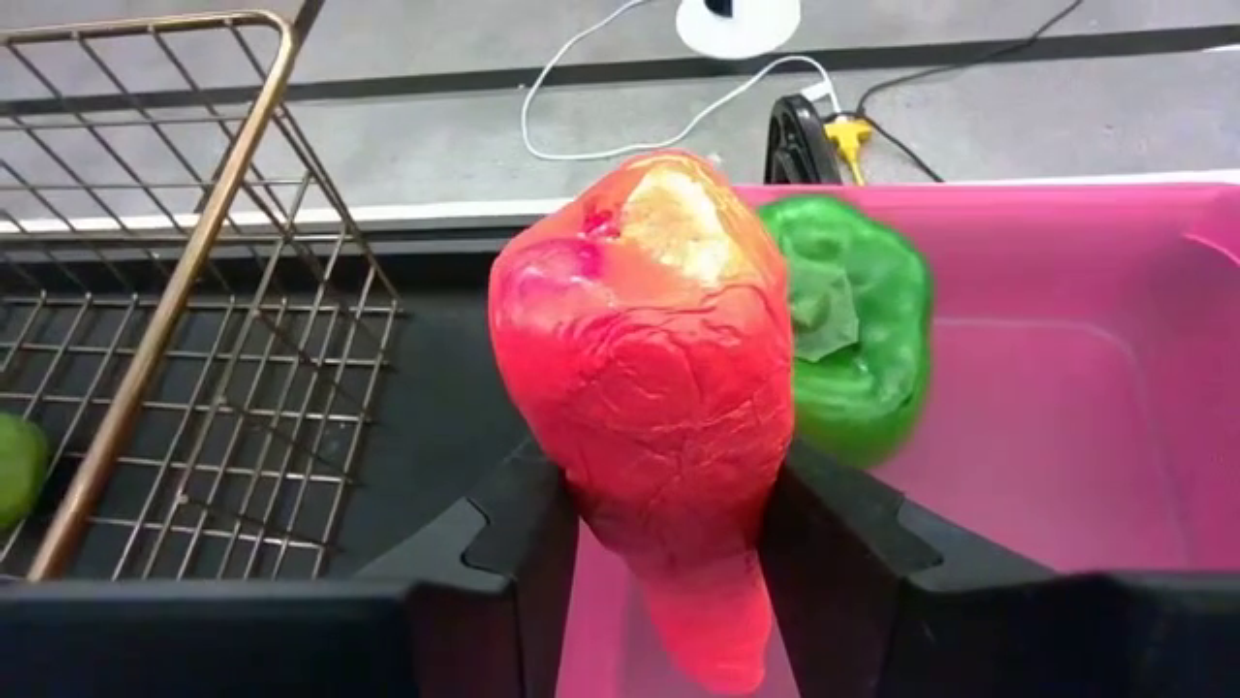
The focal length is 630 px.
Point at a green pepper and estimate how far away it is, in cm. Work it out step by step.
Position in the image: (859, 272)
Endpoints: (838, 200), (882, 458)
Span in pixels = √((882 − 838)² + (458 − 200)²) = 262 px
True span ≈ 7.1 cm
Distance = focal length × true span ÷ span in pixels = 630 × 7.1 ÷ 262 = 17.1 cm
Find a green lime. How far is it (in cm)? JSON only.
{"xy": [31, 472], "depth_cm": 25.4}
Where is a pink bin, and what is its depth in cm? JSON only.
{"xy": [1070, 454], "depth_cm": 20.7}
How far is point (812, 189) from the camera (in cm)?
18.7
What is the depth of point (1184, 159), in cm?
122.2
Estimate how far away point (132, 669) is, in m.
0.035
